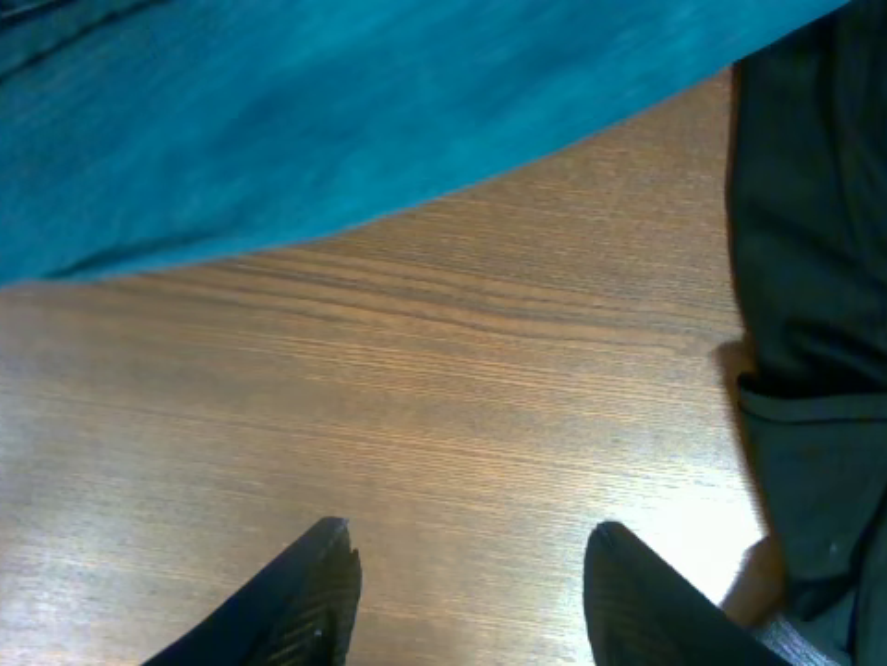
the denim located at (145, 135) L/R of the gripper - Left
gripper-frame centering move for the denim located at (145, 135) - 0.16 meters to the left; 0.04 meters up
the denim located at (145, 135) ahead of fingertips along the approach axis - 0.24 meters
